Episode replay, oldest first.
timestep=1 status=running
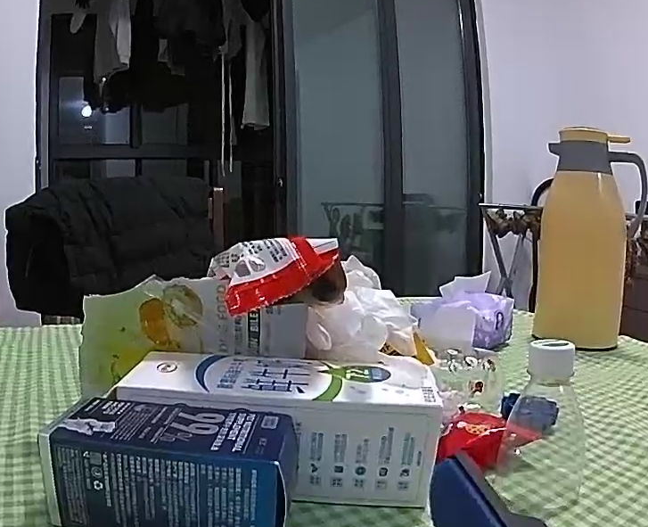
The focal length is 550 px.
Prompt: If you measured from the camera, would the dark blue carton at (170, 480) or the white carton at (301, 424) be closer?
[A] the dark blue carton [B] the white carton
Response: [A]

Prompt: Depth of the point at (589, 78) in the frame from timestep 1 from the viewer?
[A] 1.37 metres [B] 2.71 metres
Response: [B]

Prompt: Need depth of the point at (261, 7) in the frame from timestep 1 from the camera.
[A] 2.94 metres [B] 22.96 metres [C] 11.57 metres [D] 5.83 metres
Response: [A]

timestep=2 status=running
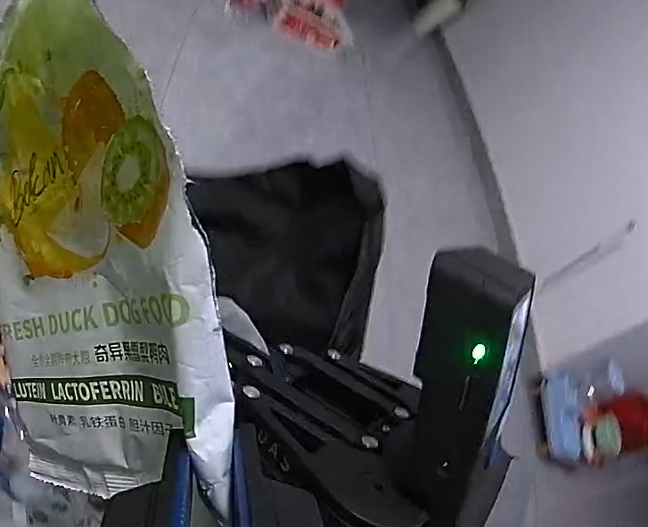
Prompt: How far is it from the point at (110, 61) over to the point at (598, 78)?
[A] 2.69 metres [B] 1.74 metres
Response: [A]

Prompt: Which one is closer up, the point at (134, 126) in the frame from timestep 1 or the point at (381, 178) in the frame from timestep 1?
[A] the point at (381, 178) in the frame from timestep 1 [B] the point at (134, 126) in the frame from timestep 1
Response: [A]

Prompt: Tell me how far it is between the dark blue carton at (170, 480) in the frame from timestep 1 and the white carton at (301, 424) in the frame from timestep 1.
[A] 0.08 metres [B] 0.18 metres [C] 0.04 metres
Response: [A]

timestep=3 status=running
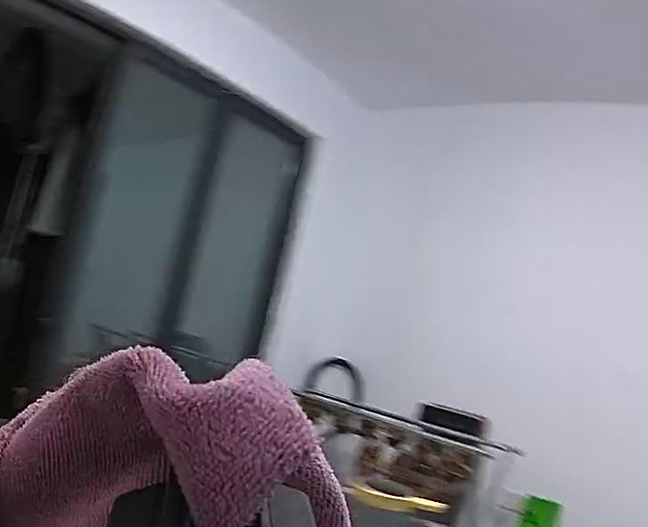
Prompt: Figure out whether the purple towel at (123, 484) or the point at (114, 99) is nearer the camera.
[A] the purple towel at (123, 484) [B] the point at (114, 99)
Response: [A]

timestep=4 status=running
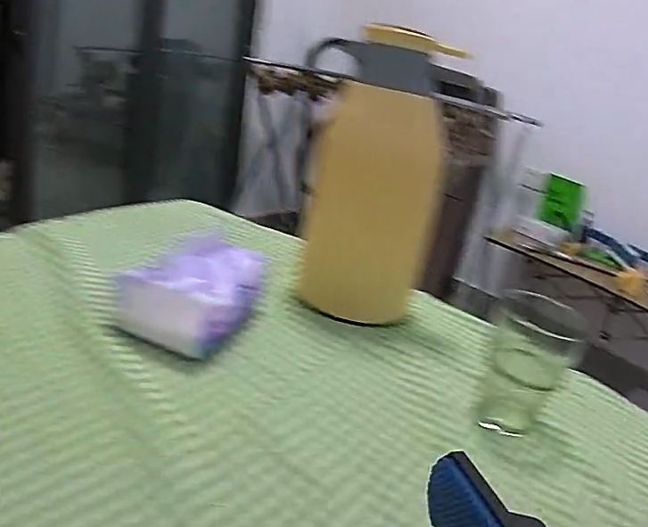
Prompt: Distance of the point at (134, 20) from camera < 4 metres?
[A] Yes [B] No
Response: [A]

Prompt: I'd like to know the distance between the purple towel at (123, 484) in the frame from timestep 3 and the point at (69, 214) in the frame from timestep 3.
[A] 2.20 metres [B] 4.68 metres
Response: [A]

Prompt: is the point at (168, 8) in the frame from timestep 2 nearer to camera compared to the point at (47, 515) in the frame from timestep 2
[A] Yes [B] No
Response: [B]

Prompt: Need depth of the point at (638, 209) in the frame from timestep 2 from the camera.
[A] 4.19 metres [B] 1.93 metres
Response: [B]

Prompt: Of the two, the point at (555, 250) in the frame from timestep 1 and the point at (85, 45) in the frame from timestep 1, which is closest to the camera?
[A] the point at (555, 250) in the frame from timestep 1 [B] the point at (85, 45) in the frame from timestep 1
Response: [A]

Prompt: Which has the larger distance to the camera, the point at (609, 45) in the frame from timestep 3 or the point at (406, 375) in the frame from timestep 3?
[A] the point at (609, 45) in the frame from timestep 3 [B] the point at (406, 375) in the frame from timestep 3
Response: [B]

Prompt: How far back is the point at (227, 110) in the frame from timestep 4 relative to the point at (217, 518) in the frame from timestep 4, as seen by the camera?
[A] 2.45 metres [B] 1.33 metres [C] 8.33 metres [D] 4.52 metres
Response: [A]

